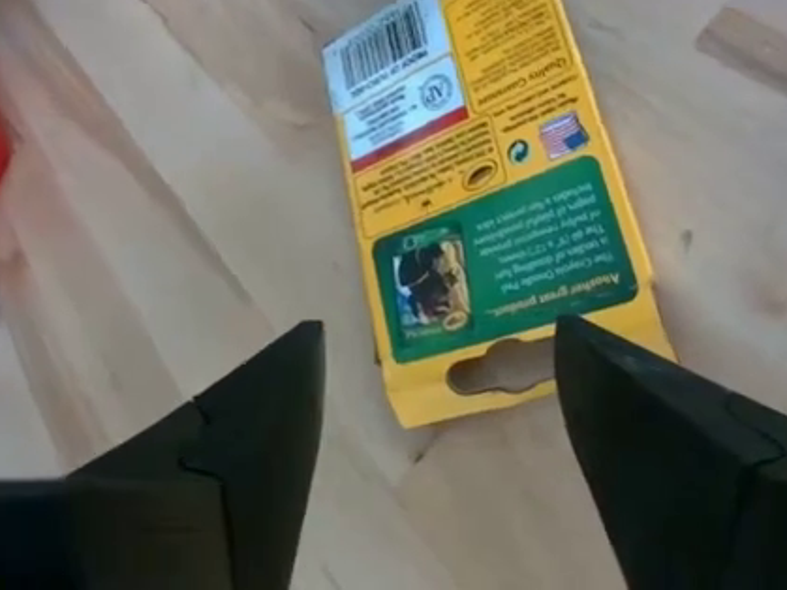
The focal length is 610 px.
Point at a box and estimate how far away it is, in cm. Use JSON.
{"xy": [498, 233], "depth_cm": 14.3}
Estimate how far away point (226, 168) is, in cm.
21.9
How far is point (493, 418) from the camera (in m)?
0.149
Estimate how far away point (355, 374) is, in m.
0.175
